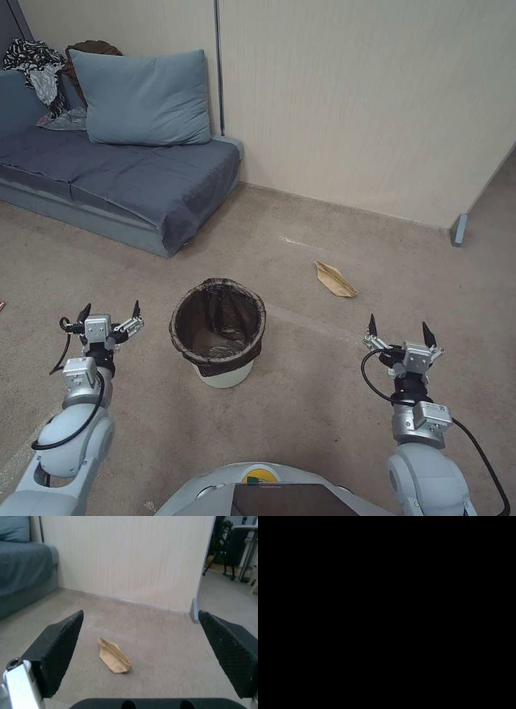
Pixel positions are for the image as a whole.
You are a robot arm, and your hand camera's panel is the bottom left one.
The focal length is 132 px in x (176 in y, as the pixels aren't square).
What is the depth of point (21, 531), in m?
0.964
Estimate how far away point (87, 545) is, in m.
1.079
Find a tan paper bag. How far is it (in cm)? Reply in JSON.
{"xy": [114, 655], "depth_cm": 60.8}
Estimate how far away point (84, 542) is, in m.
1.076
